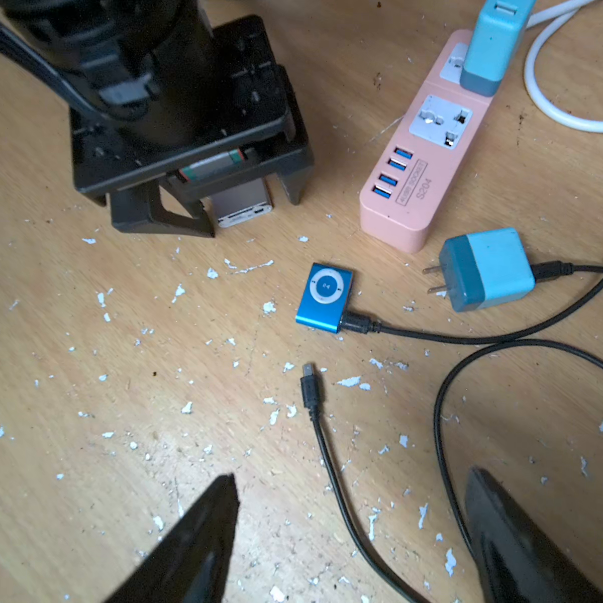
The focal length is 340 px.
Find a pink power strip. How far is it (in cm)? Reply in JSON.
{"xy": [408, 183], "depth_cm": 21.8}
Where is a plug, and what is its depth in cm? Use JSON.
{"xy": [492, 57], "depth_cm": 20.5}
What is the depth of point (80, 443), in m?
0.218
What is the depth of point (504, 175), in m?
0.246
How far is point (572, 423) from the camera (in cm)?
19.7
